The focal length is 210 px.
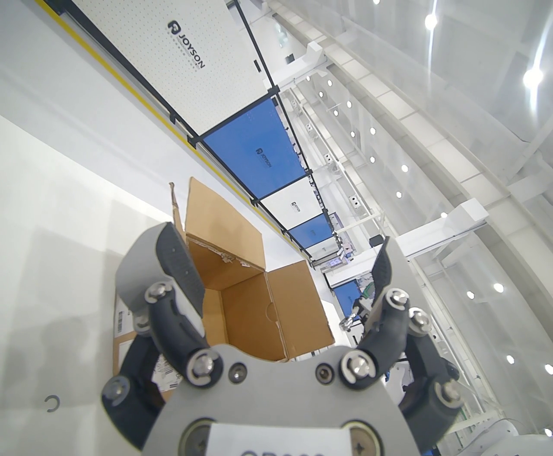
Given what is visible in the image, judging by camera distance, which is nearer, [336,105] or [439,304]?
[439,304]

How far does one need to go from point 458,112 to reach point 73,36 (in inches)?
235.17

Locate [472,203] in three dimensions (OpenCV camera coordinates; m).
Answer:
(3.850, -0.498, 3.976)

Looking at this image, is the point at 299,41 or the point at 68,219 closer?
the point at 68,219

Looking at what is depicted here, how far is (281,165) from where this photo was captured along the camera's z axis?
3.082 m

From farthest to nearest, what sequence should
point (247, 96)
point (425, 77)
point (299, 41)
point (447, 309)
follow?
1. point (299, 41)
2. point (447, 309)
3. point (425, 77)
4. point (247, 96)

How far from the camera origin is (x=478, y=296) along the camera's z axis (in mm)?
4997

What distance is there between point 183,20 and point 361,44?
5.898 meters

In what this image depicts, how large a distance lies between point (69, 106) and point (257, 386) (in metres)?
1.785

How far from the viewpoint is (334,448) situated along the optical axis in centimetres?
4.4

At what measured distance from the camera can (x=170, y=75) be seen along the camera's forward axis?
6.029ft

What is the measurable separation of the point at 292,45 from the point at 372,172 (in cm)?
504.5

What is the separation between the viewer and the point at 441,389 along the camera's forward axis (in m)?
0.062

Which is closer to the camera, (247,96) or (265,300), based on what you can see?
(265,300)

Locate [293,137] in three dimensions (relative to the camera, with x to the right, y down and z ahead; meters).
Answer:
(0.161, -1.211, 2.751)

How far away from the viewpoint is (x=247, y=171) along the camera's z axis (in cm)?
302.8

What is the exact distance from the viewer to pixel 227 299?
0.603 meters

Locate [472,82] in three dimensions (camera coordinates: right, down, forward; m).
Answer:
(3.570, -2.729, 3.481)

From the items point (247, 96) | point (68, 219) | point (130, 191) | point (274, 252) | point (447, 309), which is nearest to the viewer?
point (68, 219)

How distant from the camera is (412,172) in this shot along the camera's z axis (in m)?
5.436

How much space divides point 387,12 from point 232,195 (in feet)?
18.139

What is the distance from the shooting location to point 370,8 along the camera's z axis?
4540 millimetres

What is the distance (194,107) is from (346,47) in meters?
6.158
